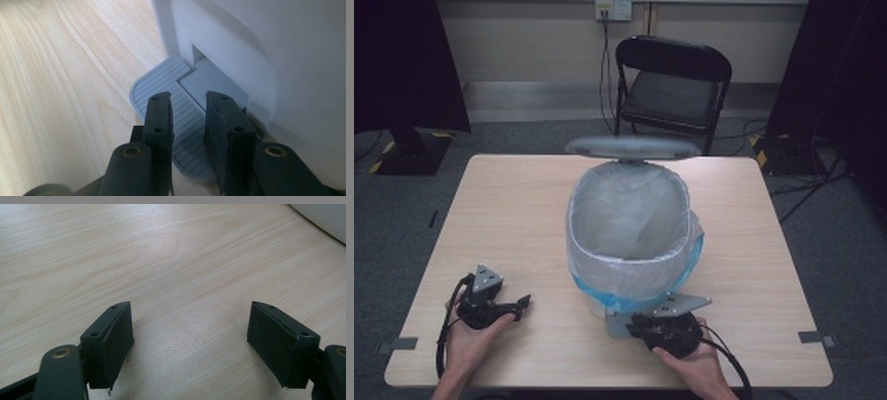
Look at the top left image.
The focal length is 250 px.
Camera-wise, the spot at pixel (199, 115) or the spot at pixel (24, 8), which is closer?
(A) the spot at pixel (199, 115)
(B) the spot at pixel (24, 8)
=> (A) the spot at pixel (199, 115)
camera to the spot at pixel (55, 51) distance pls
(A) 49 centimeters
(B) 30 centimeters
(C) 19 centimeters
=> (C) 19 centimeters
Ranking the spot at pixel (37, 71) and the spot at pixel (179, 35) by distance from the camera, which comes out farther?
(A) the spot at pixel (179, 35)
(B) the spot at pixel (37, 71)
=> (B) the spot at pixel (37, 71)
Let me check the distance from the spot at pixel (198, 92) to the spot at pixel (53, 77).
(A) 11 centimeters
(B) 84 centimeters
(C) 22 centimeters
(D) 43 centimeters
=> (A) 11 centimeters
